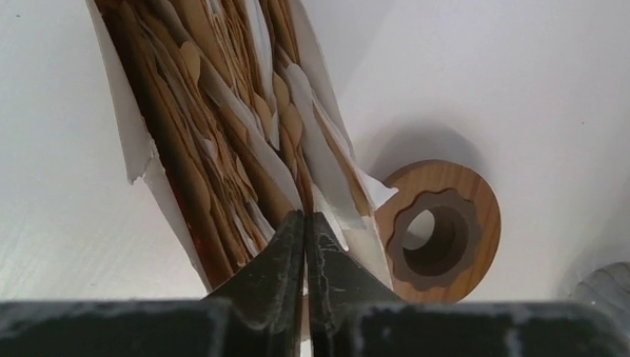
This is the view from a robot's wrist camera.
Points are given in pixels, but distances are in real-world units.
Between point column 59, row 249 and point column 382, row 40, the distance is 220 millimetres.
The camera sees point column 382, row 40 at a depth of 275 millimetres.
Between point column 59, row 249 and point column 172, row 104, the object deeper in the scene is point column 59, row 249.
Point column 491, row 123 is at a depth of 312 millimetres.
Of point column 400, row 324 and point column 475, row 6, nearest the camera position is point column 400, row 324.
